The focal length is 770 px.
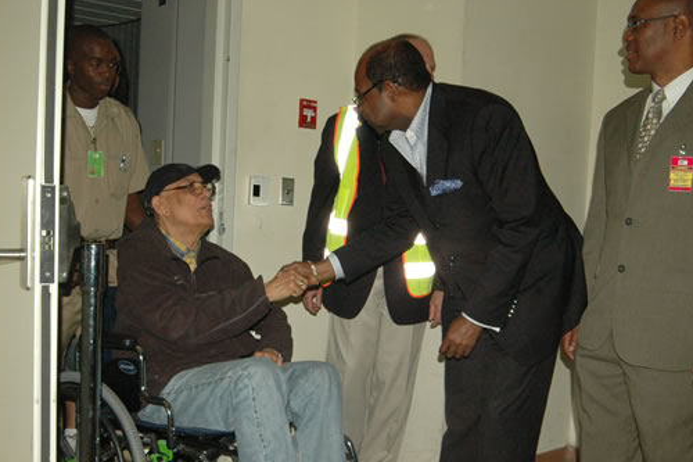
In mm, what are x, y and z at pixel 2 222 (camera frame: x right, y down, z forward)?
(-794, -19, 1760)

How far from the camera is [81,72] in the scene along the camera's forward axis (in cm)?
294

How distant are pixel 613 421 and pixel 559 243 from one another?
1.78ft

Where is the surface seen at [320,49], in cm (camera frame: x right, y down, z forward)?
(-12, -81, 351)

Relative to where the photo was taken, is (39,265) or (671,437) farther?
(671,437)

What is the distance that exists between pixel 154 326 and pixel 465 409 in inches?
37.5

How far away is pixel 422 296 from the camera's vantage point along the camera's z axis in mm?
2991

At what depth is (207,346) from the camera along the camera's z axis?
2.38m

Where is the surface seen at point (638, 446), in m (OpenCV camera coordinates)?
(0.85, 0.63, 2.23)

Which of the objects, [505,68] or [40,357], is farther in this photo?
[505,68]

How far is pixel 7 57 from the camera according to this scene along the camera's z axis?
1717 mm

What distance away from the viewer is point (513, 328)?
2.15 m

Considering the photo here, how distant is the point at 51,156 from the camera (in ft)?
4.94

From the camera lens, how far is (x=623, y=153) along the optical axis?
2325mm

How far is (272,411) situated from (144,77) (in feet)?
7.34

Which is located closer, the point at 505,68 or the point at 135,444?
the point at 135,444

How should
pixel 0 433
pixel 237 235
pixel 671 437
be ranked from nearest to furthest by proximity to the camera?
pixel 0 433 → pixel 671 437 → pixel 237 235

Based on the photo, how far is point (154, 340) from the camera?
233 centimetres

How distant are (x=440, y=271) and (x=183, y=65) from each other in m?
1.75

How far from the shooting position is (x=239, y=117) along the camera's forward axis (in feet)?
10.7

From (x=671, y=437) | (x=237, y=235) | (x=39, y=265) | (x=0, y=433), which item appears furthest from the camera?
(x=237, y=235)

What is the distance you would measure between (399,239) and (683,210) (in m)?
0.88

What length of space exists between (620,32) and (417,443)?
210cm
